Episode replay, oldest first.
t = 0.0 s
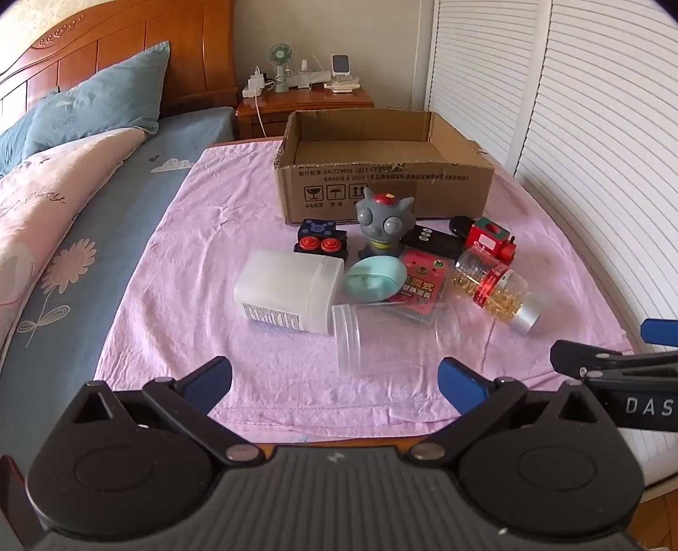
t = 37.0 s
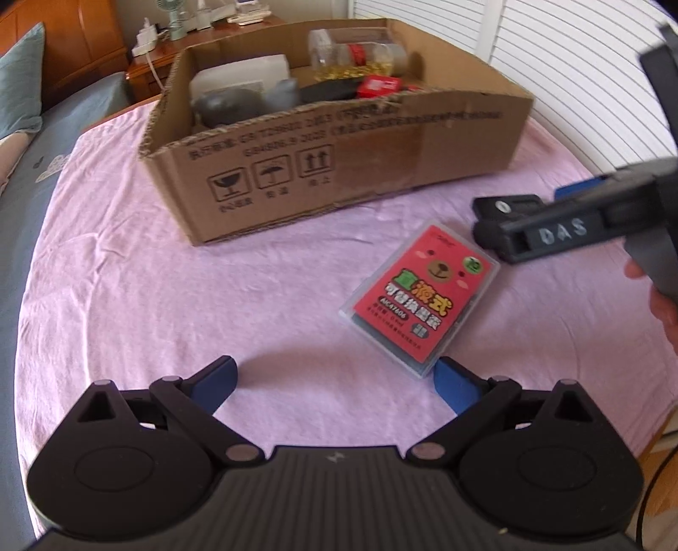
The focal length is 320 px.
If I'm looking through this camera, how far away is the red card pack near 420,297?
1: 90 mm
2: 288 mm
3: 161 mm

3

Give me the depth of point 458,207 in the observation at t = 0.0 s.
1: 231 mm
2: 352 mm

2

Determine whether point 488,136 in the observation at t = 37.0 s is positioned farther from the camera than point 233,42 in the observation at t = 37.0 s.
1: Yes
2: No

2

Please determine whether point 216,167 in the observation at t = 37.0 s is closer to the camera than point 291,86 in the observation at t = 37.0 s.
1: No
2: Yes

2

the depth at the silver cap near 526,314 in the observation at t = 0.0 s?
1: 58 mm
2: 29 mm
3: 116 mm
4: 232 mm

4

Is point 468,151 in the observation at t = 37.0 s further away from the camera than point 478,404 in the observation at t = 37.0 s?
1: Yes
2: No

1

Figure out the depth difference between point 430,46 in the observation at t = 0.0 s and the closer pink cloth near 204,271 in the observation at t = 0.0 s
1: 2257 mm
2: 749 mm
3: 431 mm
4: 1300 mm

2

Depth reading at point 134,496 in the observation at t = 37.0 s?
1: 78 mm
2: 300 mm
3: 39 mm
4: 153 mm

3

